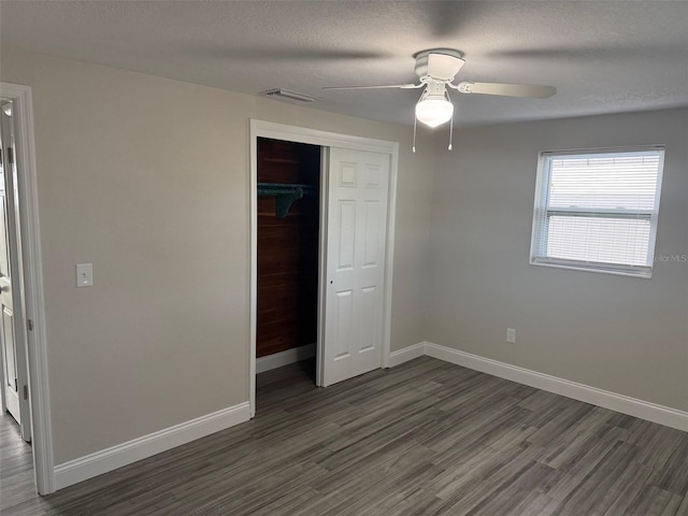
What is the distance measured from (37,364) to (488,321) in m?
3.62

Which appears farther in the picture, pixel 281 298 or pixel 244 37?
pixel 281 298

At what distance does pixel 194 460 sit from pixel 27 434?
3.66 ft

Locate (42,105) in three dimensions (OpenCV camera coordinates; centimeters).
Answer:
(-151, -76, 235)

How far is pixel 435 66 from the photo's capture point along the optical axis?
80.8 inches

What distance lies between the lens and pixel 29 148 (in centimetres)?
233

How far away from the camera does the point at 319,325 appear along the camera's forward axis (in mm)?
4035

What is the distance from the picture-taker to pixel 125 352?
2.78 meters

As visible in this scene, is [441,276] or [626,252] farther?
[441,276]

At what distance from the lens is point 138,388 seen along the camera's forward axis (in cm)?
286

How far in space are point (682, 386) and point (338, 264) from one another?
2.74 m

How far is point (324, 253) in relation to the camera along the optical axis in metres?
3.92

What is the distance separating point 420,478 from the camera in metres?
2.81

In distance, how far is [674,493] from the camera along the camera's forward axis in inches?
107

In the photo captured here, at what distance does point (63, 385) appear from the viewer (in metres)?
2.56

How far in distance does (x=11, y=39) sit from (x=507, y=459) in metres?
3.55

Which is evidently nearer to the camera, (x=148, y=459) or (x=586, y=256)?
(x=148, y=459)

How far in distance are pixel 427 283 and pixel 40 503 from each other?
363 cm

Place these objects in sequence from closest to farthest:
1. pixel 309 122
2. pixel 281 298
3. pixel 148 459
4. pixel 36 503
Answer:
pixel 36 503 < pixel 148 459 < pixel 309 122 < pixel 281 298

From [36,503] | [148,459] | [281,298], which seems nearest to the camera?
[36,503]

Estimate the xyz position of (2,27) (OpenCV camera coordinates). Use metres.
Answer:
(-1.40, -0.95, 1.92)

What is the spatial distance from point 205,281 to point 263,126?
1.15m

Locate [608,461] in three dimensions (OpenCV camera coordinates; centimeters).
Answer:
(172, 132, 304)
